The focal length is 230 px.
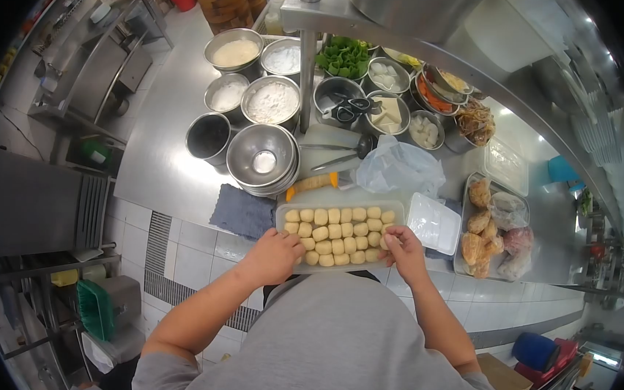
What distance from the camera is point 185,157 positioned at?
1.944ft

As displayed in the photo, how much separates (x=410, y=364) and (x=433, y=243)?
386 mm

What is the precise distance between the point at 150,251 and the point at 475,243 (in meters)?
1.75

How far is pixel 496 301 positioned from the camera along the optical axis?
1015 millimetres

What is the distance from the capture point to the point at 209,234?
1259 millimetres

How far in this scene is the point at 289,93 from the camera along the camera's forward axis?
55.6 centimetres

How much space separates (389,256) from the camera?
1.578 ft

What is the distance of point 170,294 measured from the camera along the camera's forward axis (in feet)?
3.90

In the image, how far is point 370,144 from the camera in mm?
544

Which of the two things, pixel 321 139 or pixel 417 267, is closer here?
pixel 417 267

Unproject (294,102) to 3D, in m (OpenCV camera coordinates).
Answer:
(-0.045, -0.243, 0.557)

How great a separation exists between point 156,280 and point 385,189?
1.54 m

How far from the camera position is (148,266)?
1.20 meters

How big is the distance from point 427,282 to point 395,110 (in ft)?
1.41

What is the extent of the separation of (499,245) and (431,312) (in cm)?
37.2

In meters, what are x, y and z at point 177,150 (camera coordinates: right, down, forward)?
(-0.413, -0.143, 0.593)

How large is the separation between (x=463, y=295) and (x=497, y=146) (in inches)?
44.84

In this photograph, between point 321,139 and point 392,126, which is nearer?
point 392,126

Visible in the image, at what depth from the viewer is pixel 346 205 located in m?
0.54

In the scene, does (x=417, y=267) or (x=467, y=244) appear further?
(x=467, y=244)

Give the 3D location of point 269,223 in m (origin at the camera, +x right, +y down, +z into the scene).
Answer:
(-0.108, 0.072, 0.567)
